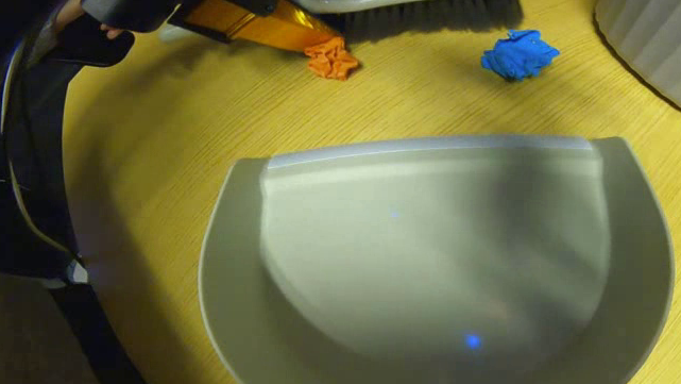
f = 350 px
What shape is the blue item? It is an irregular, crumpled lump.
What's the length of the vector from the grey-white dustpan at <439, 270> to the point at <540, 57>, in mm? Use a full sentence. The distance separating the grey-white dustpan at <439, 270> and the point at <540, 57> is roughly 156 mm.
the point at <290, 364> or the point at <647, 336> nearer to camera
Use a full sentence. Comparing how far the point at <290, 364> and the point at <647, 336> are from the camera, the nearer is the point at <647, 336>.
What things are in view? Dustpan, brush, two crumpled pieces, orange gripper finger, ribbed pale container
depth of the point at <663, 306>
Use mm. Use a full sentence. The distance from the camera to the point at <663, 306> is 72 mm.
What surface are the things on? They are on a yellowish wood-grain tabletop.
